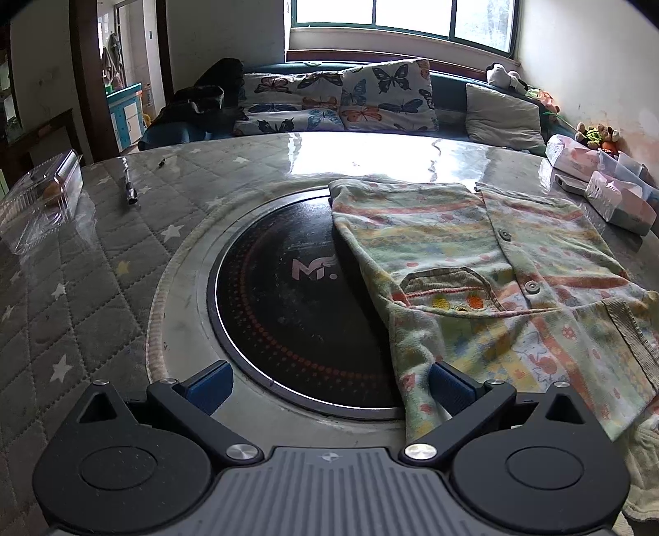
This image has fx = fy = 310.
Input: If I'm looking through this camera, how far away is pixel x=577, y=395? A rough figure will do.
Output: ~71 mm
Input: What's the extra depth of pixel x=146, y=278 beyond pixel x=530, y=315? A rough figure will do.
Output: ~42 mm
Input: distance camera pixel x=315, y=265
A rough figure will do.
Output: ~231 mm
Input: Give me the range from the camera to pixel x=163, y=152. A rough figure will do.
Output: ~425 mm
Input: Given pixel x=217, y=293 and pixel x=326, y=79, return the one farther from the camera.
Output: pixel x=326, y=79
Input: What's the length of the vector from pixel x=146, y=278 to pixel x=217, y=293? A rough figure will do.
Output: ~69 mm
